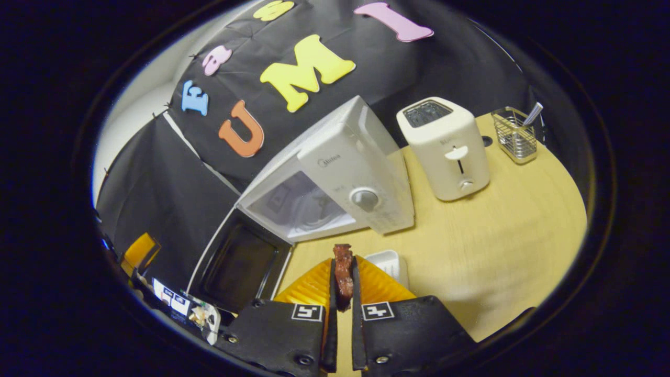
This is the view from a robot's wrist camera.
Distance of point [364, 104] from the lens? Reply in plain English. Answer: The distance between the lens and point [364, 104] is 0.336 m.
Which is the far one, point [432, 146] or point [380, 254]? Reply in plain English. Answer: Looking at point [432, 146] and point [380, 254], the one further back is point [380, 254].
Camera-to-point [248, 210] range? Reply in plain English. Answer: Point [248, 210] sits 0.419 m from the camera.
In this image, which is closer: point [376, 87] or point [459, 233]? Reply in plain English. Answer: For point [376, 87] versus point [459, 233], closer to the camera is point [459, 233].
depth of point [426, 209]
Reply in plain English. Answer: The camera's distance to point [426, 209] comes out to 0.307 m.
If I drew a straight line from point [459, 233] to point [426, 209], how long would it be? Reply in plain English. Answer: The direct distance between point [459, 233] and point [426, 209] works out to 0.097 m.
